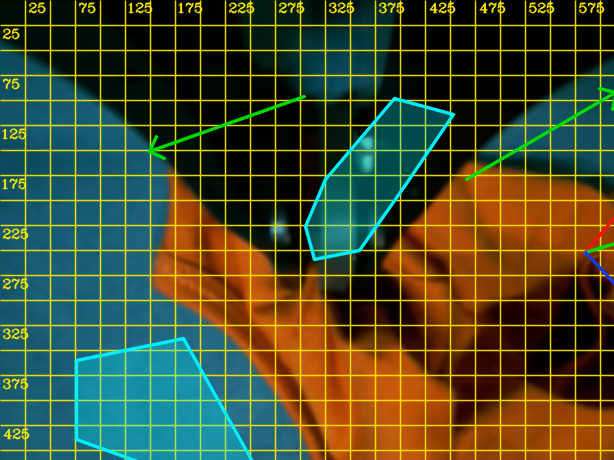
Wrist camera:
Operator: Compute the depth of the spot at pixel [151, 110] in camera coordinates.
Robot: 2.5 in or so.
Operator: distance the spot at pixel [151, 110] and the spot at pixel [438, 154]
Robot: About 1.8 in, straight-line.
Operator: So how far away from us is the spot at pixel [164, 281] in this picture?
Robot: It's 4.6 in away.
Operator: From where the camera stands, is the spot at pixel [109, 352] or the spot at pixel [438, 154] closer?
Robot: the spot at pixel [438, 154]
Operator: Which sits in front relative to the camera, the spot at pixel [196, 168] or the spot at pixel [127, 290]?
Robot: Going with the spot at pixel [196, 168].
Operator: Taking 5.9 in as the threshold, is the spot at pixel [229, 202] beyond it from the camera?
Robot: No
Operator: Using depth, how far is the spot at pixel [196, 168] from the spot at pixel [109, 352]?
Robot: approx 2.7 in
